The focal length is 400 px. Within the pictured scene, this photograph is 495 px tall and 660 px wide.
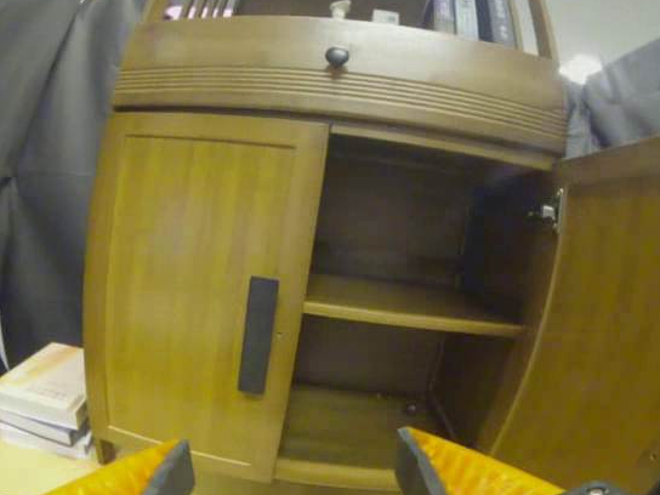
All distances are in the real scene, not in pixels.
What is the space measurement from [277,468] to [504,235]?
0.526 m

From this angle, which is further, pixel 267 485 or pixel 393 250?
pixel 393 250

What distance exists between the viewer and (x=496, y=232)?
618 millimetres

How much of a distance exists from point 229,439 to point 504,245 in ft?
1.691

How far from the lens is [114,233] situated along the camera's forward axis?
42.5cm

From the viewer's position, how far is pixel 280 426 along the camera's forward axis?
0.440m

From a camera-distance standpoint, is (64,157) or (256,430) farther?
(64,157)

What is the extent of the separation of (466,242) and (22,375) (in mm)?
935

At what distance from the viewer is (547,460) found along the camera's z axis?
0.295m

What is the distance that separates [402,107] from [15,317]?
1151 millimetres

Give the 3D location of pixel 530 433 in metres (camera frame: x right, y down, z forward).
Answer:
(0.238, 0.239, 0.354)

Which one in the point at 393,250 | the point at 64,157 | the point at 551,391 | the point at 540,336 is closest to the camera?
the point at 551,391

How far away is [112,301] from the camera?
0.432 metres

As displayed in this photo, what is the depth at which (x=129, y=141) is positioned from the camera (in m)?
0.417

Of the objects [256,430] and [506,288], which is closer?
[256,430]

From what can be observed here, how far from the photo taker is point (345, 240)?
0.787 metres

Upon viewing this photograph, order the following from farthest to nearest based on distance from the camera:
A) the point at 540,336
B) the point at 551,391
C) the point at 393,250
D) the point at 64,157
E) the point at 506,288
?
1. the point at 64,157
2. the point at 393,250
3. the point at 506,288
4. the point at 540,336
5. the point at 551,391

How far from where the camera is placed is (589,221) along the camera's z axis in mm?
337

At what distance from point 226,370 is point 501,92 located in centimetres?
51.0

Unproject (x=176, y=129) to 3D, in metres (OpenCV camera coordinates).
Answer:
(-0.179, -0.161, 0.413)

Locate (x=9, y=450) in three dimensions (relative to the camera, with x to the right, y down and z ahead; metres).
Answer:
(-0.549, 0.414, 0.407)

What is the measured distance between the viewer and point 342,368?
0.815 metres

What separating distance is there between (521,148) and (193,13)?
0.624m
